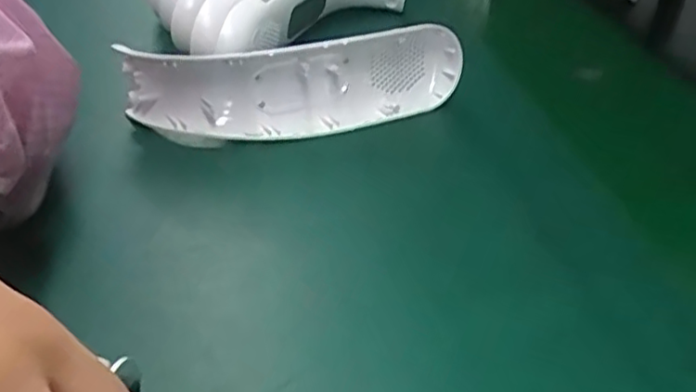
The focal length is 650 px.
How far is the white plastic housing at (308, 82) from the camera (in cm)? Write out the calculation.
Edges: (129, 98), (461, 75)
True size ~ 19.5 cm
Size in pixels = sqrt((461 - 129)**2 + (98 - 75)**2) = 333 px
Distance = focal length * true size / size in pixels = 650 * 19.5 / 333 = 38.1 cm
